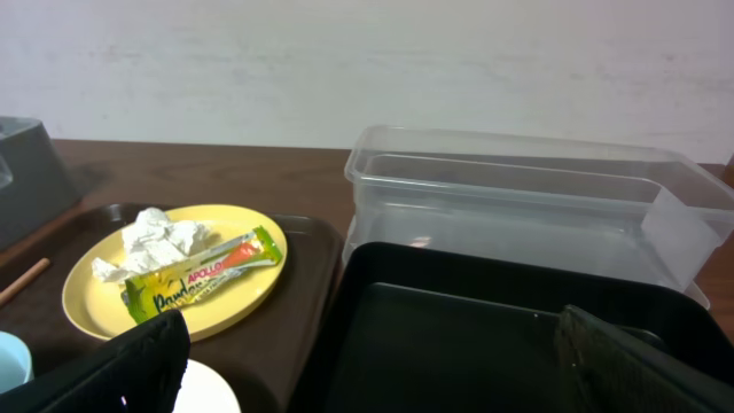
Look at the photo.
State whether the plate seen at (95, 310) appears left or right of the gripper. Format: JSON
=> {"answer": "left"}
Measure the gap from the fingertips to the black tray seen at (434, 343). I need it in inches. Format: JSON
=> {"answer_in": 8.4}
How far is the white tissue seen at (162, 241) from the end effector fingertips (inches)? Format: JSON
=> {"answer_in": 11.6}
